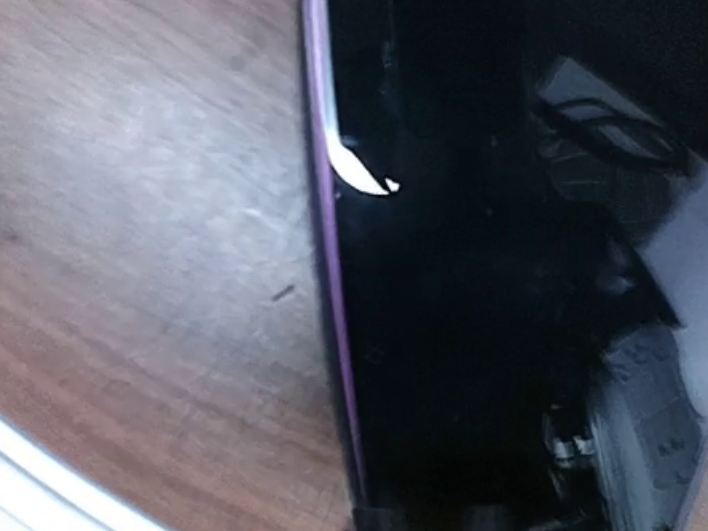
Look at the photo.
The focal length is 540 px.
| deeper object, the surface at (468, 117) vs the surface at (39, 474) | surface at (39, 474) |
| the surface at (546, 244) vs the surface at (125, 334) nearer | surface at (546, 244) |
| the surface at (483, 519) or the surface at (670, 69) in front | surface at (670, 69) |
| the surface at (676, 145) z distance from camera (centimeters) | 7.1 |
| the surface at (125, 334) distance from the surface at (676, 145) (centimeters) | 11.3 |
